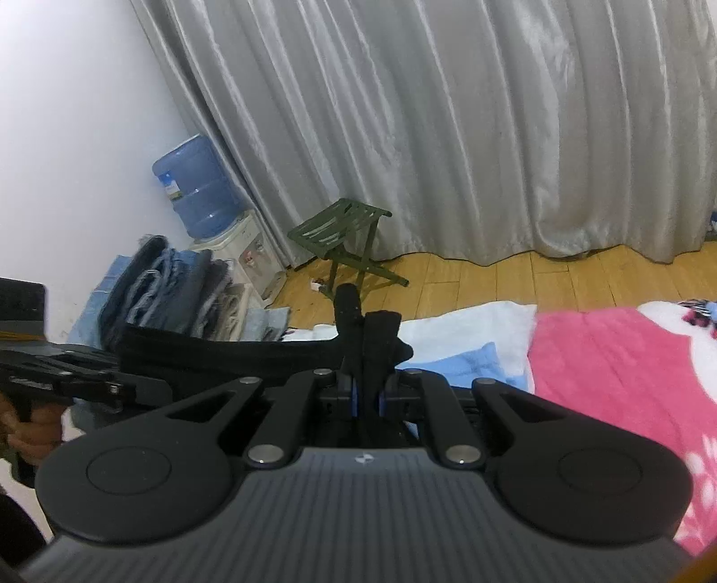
### Where along the depth axis is the point at 306,307, counting from the camera?
a: 0.275m
b: 0.594m
c: 1.282m
c

### Does the point at 505,90 lie beyond 2m of the camera?
a: Yes
b: No
b

### dist the point at 492,269 to the point at 442,275?
a: 0.059m
b: 0.195m
c: 0.107m
d: 0.032m
b

### dist the point at 306,307 to the point at 505,90?
a: 1.039m
b: 1.998m
c: 0.541m
d: 3.841m
a

### Tell me the distance from the camera to the point at 492,269.
a: 2.488m
b: 1.169m
b

